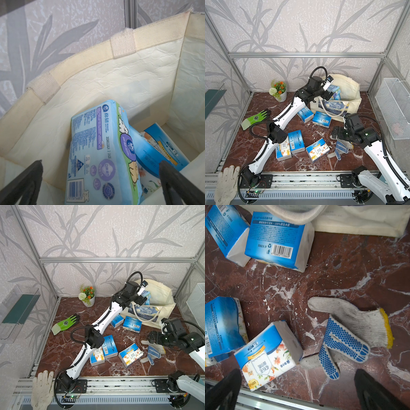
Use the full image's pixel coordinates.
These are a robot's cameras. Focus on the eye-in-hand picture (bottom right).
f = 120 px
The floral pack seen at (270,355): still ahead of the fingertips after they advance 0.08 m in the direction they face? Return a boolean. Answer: True
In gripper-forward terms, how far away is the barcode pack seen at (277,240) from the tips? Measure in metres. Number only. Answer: 0.197
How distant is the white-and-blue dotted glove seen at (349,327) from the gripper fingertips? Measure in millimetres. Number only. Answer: 180
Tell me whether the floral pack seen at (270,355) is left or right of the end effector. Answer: left
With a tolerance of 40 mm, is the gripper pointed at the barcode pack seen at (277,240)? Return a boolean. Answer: False
